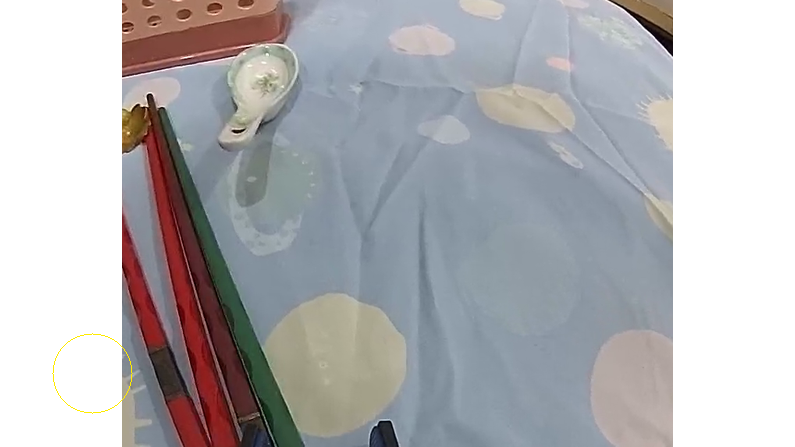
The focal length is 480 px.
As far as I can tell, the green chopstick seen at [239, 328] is 14.2 centimetres from the camera.
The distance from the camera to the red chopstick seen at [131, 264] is 15.7 centimetres.
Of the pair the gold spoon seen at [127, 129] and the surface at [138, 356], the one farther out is the gold spoon seen at [127, 129].
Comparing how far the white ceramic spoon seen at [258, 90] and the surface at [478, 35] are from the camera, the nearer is the white ceramic spoon seen at [258, 90].
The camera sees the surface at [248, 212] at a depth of 18.3 centimetres.
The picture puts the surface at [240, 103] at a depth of 22.3 centimetres.
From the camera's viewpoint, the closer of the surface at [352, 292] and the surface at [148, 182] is the surface at [352, 292].
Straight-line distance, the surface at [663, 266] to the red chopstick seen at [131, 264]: 19.9 centimetres.
